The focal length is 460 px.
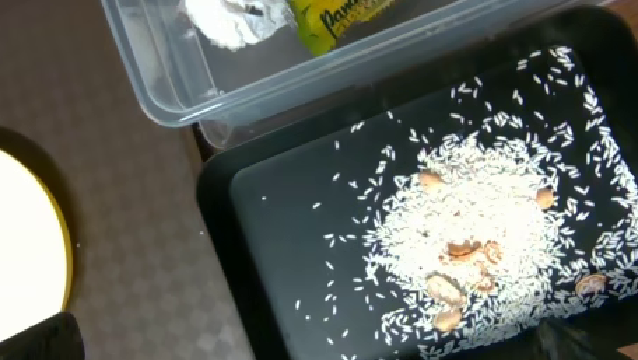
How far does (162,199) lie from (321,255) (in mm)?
121

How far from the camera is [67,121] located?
337 millimetres

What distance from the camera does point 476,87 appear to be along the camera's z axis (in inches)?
11.94

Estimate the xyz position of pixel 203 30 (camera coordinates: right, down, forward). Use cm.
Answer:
(-7.6, -9.8, 29.6)

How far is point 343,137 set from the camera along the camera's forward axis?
12.29 inches

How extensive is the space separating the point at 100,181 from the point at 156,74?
137mm

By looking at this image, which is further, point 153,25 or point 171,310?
point 171,310

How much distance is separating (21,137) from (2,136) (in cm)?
1.7

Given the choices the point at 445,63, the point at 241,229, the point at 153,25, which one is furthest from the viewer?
the point at 241,229

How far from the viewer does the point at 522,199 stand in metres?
0.298

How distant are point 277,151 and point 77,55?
174 mm

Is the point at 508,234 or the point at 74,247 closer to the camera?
the point at 508,234

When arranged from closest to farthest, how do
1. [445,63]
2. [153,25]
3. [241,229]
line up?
1. [153,25]
2. [445,63]
3. [241,229]

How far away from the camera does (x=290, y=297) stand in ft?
1.029

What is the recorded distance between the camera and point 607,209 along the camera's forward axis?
0.293 metres

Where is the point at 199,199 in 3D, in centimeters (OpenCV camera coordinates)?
(-7.8, 1.3, 29.4)

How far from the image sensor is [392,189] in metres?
0.307

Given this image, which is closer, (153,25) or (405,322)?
(153,25)

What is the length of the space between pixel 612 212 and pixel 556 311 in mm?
72

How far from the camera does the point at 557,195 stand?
296 mm

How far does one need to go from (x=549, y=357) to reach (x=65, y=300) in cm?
33.7

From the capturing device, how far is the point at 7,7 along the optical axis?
34.6 cm

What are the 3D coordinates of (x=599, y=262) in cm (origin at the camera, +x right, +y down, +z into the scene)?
(17.8, 5.3, 29.3)
